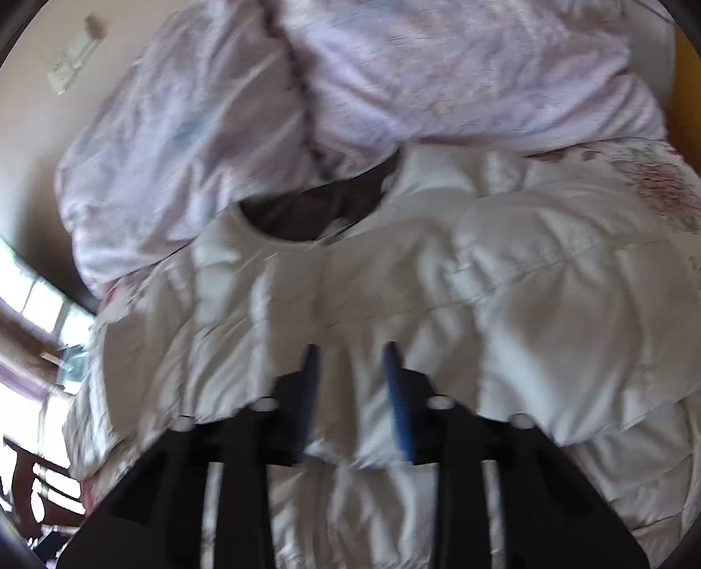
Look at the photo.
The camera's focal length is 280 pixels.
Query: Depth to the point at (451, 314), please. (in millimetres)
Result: 175
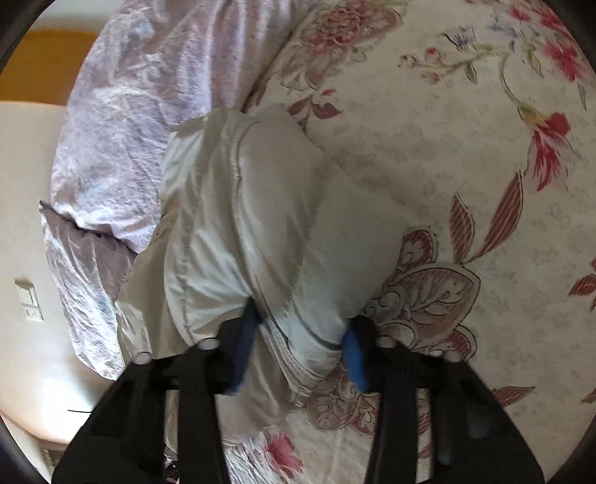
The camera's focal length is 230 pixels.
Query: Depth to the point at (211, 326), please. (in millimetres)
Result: 115
